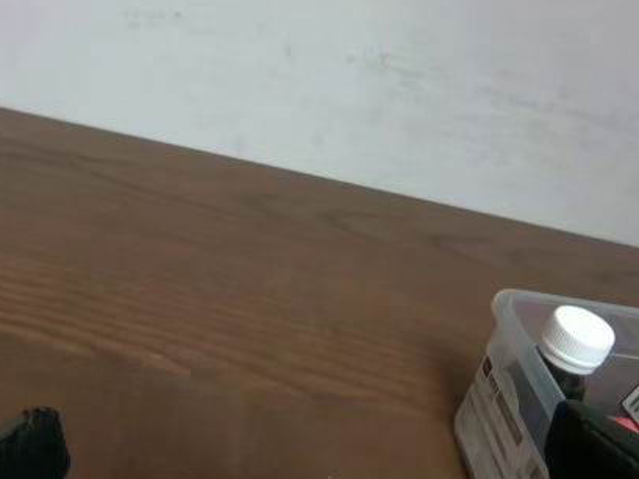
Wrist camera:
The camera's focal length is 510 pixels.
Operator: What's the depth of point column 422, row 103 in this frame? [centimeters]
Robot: About 57 cm from the camera.
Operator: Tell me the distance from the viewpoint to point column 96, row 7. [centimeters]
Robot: 53 cm.
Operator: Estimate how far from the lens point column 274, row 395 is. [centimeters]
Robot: The depth is 32 cm.
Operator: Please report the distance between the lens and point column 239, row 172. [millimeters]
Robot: Close to 579 mm.
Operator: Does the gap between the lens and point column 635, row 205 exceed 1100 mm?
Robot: No
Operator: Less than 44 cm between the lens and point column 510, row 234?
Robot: No
